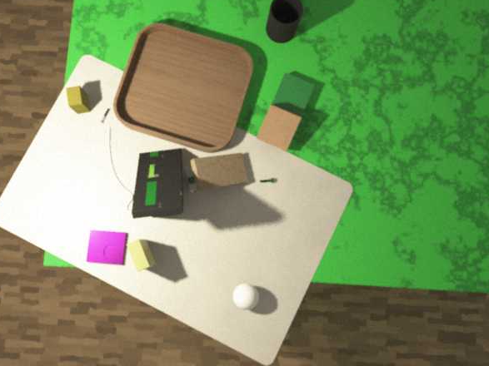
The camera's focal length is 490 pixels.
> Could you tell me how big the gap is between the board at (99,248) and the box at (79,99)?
263 mm
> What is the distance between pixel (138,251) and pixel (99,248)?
131 mm
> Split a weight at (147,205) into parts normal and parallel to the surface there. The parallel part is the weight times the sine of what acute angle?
51°
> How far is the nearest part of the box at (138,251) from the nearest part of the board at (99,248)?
20 mm
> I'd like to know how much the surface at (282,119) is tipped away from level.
20°
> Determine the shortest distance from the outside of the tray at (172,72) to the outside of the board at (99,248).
221 mm
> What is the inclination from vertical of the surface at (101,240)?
90°
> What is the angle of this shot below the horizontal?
83°
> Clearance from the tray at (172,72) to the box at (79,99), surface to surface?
58 mm
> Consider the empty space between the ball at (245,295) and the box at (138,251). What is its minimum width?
178 mm
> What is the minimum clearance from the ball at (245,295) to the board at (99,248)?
246 mm
